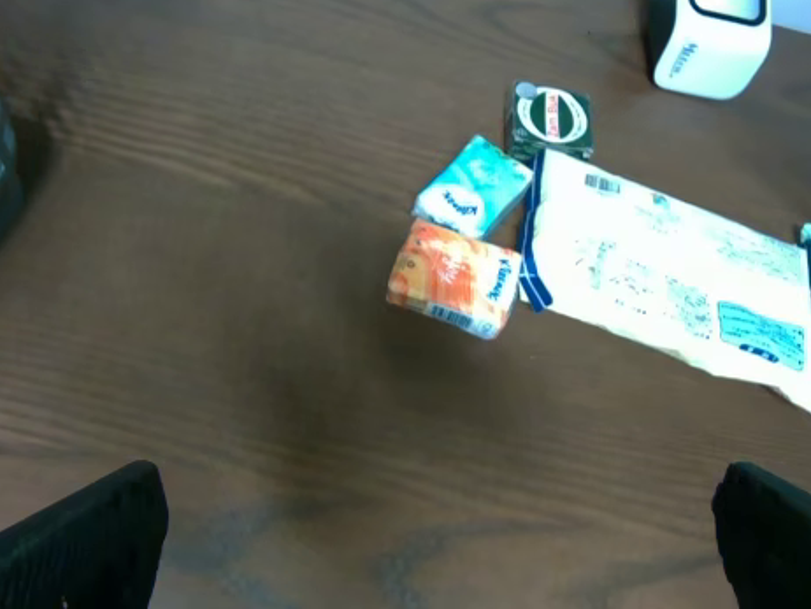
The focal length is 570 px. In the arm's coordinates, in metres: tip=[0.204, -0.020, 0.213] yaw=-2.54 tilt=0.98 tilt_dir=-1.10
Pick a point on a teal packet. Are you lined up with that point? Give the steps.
Teal packet: at (476, 190)
Where the gripper would land if lowered vertically: (343, 570)
Offset right in the image ≈ 0.064 m
Offset up in the image ≈ 0.224 m
Image right, in the arm's axes = (cos(yaw), sin(yaw)) = (cos(-2.54), sin(-2.54)) = (-0.824, -0.566)
Image up, in the arm's axes = (-sin(yaw), cos(yaw)) = (0.566, -0.824)
Move = offset right * image right + offset up * image up = 0.064 * (-0.824, -0.566) + 0.224 * (0.566, -0.824) = (0.074, -0.221) m
Target = tip + move = (0.204, -0.020) + (0.074, -0.221) = (0.278, -0.241) m
Length of the move = sqrt(0.074^2 + (-0.221)^2) = 0.233 m
Lined up (within 0.02 m)? 0.233 >= 0.02, so no
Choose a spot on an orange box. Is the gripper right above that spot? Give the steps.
Orange box: at (453, 281)
Where the gripper would land if lowered vertically: (343, 570)
Offset right in the image ≈ 0.051 m
Offset up in the image ≈ 0.157 m
Image right, in the arm's axes = (cos(yaw), sin(yaw)) = (cos(-2.54), sin(-2.54)) = (-0.824, -0.566)
Image up, in the arm's axes = (-sin(yaw), cos(yaw)) = (0.566, -0.824)
Move = offset right * image right + offset up * image up = 0.051 * (-0.824, -0.566) + 0.157 * (0.566, -0.824) = (0.047, -0.158) m
Target = tip + move = (0.204, -0.020) + (0.047, -0.158) = (0.251, -0.178) m
Length of the move = sqrt(0.047^2 + (-0.158)^2) = 0.165 m
Lined up (within 0.02 m)? 0.165 >= 0.02, so no
